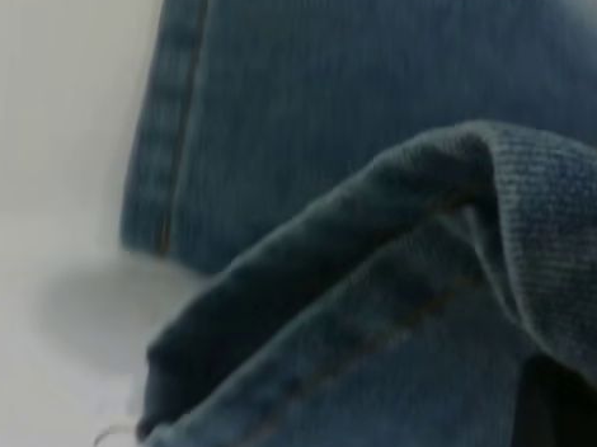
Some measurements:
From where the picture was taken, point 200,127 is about 25 cm away.
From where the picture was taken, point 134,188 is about 25 cm away.
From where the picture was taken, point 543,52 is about 27 cm away.
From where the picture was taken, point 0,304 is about 23 cm away.
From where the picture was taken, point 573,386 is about 11 cm away.
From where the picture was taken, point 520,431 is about 13 cm away.
